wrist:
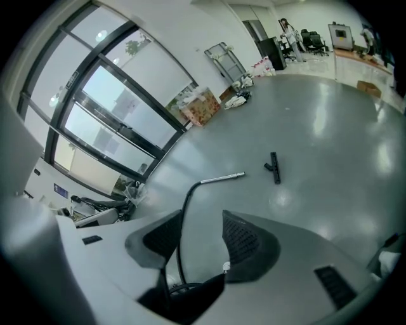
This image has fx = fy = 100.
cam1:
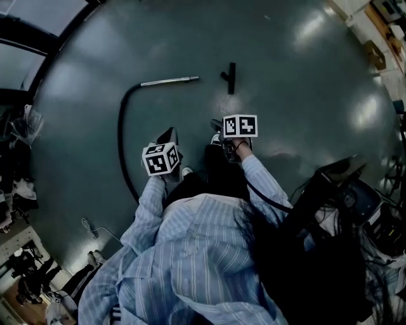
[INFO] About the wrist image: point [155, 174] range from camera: 1.96 m.
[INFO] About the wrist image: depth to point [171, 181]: 1.47 m.
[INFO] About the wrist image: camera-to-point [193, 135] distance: 1.80 m.
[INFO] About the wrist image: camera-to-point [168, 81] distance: 1.47 m.
